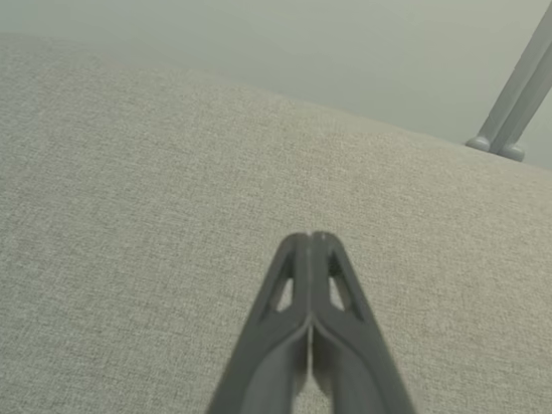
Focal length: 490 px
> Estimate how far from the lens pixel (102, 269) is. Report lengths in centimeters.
25.2 cm or so.
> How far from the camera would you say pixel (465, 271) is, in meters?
Estimated at 0.308 m.
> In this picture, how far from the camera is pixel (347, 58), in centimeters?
71.9 cm, roughly.
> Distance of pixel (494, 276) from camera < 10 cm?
No
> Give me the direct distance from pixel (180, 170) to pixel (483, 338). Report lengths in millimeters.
Just about 211 mm.
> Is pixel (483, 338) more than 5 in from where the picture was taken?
Yes
